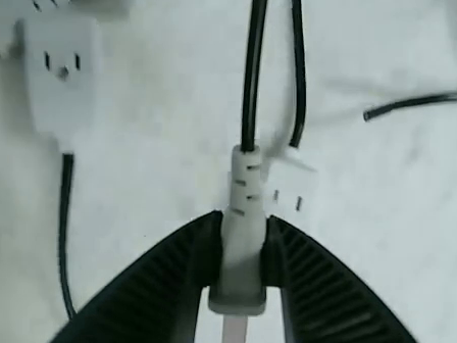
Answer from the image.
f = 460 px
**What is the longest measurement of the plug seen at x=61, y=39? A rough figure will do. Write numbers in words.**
Seven centimetres.

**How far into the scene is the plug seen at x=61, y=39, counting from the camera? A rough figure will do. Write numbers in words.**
Twenty centimetres.

